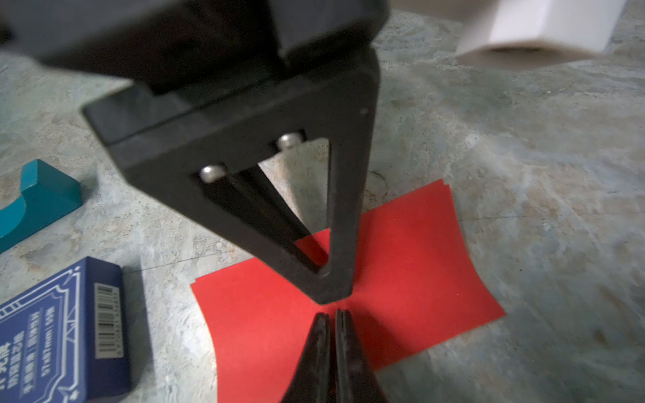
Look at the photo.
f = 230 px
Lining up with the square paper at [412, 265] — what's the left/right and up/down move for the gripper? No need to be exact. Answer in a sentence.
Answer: Move the gripper 37 millimetres to the right and 17 millimetres up.
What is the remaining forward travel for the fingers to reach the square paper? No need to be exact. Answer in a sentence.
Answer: I'd say 17 millimetres.
